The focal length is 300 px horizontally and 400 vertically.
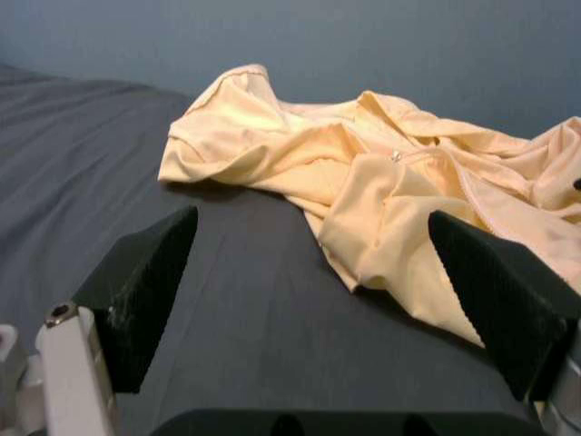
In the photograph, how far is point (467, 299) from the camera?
0.333 ft

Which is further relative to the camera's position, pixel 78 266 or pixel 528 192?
pixel 528 192

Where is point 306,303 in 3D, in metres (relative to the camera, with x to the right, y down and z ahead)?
(0.018, 0.059, 0.281)

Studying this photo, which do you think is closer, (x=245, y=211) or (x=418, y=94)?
(x=245, y=211)

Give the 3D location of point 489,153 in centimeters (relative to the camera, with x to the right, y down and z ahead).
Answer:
(27.6, -6.9, 40.1)

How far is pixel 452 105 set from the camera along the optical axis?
0.641 metres

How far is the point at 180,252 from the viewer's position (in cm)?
10.8

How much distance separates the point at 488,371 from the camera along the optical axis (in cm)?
25.1

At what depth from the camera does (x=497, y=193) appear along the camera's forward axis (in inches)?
13.49

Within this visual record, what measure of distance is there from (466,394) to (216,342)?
20.5 cm

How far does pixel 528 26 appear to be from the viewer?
1.867 ft

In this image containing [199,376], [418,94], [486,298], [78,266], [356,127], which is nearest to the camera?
[486,298]

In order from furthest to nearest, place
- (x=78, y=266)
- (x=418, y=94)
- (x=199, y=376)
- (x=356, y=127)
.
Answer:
(x=418, y=94), (x=356, y=127), (x=78, y=266), (x=199, y=376)

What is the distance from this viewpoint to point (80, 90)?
1.972ft

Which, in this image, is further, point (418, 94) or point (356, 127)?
point (418, 94)

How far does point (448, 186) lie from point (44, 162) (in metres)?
0.517

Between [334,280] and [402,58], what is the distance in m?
0.482

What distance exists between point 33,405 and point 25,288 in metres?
0.260

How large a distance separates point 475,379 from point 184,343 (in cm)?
24.2

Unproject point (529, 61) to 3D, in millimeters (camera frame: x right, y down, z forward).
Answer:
(487, -240, 589)

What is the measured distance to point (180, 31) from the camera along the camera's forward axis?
2.228 feet

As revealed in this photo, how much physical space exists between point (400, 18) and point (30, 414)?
695 mm

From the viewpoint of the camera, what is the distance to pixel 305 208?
0.363 m
